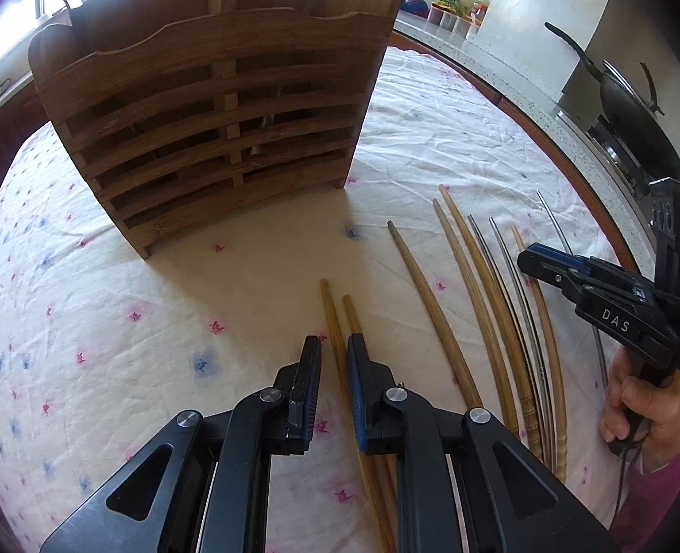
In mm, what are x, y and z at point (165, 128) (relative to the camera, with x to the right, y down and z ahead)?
(-68, -58, 80)

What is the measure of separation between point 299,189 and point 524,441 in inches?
8.61

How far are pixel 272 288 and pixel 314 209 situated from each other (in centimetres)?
5.8

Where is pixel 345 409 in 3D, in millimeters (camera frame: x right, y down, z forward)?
(3, 61, 115)

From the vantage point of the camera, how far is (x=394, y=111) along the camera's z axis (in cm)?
24.6

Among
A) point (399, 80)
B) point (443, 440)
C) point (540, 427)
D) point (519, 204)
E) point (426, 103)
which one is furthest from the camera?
point (399, 80)

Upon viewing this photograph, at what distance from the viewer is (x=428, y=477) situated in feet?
0.158

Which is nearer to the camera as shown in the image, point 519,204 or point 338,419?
point 338,419

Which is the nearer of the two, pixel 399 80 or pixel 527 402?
pixel 527 402

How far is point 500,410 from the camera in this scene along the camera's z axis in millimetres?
126

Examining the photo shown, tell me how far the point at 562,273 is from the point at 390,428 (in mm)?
167

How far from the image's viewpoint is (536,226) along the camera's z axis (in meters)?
0.212

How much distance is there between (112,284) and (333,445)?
14.5 cm

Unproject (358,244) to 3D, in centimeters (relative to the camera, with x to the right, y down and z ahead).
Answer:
(1.1, -1.9, 15.8)

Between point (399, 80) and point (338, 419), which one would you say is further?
point (399, 80)

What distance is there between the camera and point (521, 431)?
12.2cm

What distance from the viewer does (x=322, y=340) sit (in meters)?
0.129

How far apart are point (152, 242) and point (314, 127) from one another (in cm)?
10.6

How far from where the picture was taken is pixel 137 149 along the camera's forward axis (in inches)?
3.06

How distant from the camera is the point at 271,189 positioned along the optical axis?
0.147m

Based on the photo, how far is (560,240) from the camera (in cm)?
21.4

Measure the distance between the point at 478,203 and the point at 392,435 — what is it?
0.199 meters

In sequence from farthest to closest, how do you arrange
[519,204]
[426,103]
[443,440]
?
[426,103] > [519,204] > [443,440]
